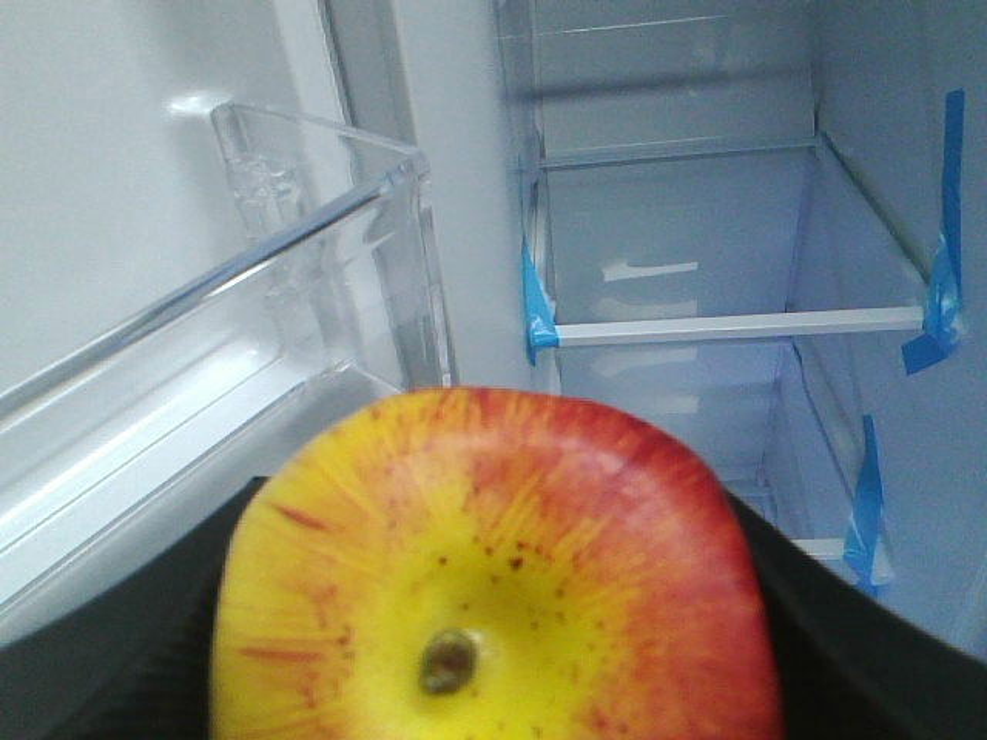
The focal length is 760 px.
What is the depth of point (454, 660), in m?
0.081
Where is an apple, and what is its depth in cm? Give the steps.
Position in the image: (494, 585)
Endpoints: (225, 563), (750, 563)
Size in the image = 750 - 225 = 525 px
Physical size ≈ 5.8 cm
Depth = focal length × physical size / size in the image = 760 × 5.8 / 525 = 8.4 cm
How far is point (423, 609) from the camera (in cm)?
8.1
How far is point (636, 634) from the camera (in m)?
0.081
